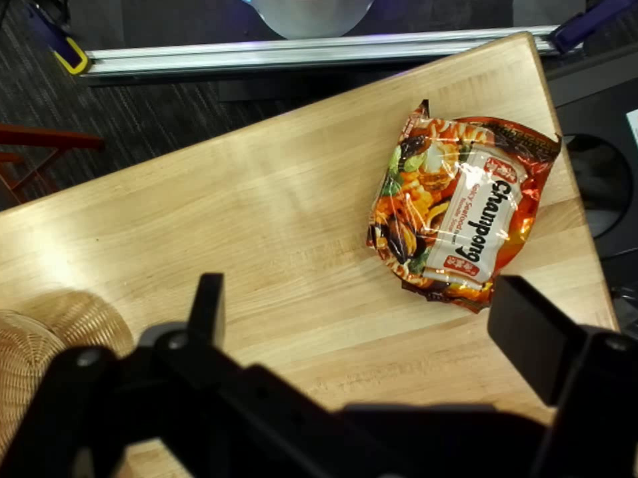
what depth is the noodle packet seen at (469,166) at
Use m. It's about 0.410 m away.
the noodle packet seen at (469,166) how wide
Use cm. Looks like 13.0 cm.
